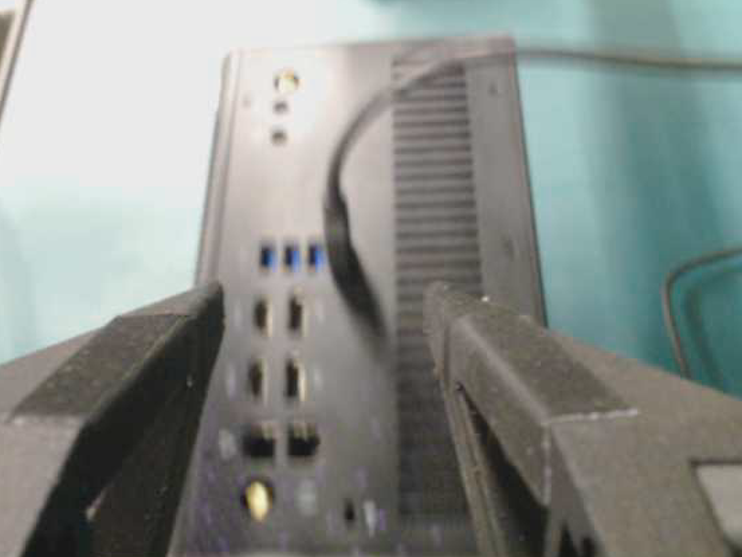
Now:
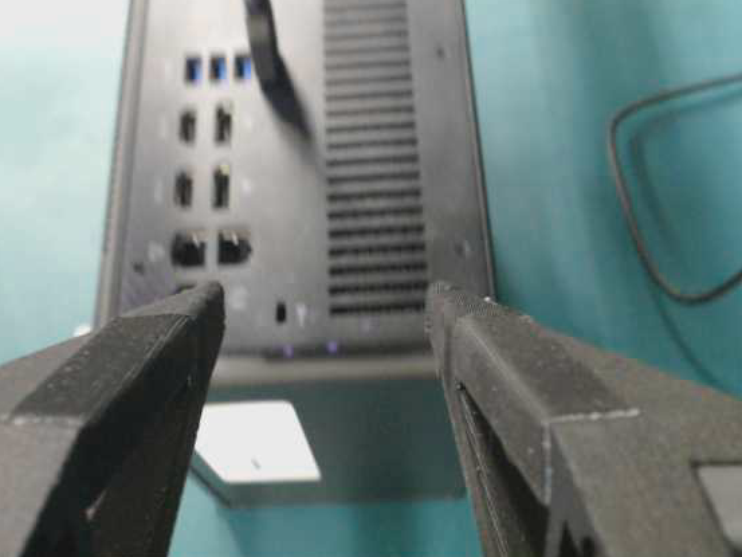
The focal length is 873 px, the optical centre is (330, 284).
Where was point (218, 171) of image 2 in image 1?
[289, 363]
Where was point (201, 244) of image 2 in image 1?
[271, 439]
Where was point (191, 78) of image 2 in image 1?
[265, 266]
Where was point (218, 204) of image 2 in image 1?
[288, 397]
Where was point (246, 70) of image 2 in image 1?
[319, 259]
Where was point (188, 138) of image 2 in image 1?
[261, 327]
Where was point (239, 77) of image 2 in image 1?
[312, 266]
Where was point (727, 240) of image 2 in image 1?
out of view
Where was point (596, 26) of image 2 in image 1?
[651, 182]
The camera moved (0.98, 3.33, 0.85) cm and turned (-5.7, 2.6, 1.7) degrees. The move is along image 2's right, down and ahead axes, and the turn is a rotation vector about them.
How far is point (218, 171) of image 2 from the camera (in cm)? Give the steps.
In image 1: (289, 363)
Lens distortion: small
Without the rotation = (289, 363) rotated by (5.7, -2.6, -1.7) degrees = (250, 278)
Parallax in y = 278 − 171 = 107 px
Pixels from centre = 278 − 284 = -6 px
Depth = (focal length × move down − pixels from centre × move ahead) / parallax = (873 × 3.33 − (-6) × 0.85) / 107 = (2907.09 − (-5.1)) / 107 = 2912.19 / 107 = 27.2 cm
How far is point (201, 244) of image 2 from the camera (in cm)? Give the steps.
In image 1: (271, 439)
Lens distortion: small
Without the rotation = (271, 439) rotated by (5.7, -2.6, -1.7) degrees = (235, 353)
Parallax in y = 353 − 244 = 109 px
Pixels from centre = 353 − 284 = 69 px
Depth = (focal length × move down − pixels from centre × move ahead) / parallax = (873 × 3.33 − 69 × 0.85) / 109 = (2907.09 − 58.65) / 109 = 2848.44 / 109 = 26.1 cm
